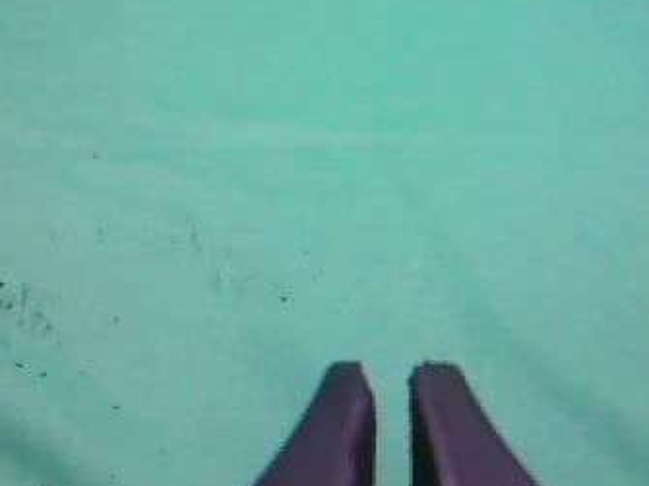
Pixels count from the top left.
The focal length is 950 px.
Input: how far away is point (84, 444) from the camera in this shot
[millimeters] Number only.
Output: 287
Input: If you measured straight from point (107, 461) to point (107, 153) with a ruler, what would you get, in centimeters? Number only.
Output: 15.1
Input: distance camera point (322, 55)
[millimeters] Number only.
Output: 439
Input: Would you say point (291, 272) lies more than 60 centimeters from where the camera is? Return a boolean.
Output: false
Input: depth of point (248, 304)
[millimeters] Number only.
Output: 322
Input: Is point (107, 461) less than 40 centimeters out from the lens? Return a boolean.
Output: true
